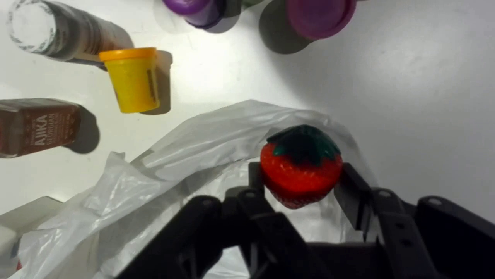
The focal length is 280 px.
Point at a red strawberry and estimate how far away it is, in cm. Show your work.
Location: (301, 170)
Edges: (287, 128), (315, 202)
Size in pixels = sqrt((315 - 287)^2 + (202 - 128)^2) = 79 px
Physical size ≈ 4.6 cm
Depth = focal length * physical size / size in pixels = 280 * 4.6 / 79 = 16.3 cm
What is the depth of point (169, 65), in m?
0.288
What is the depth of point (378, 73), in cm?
26.5
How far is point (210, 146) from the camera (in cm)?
22.7
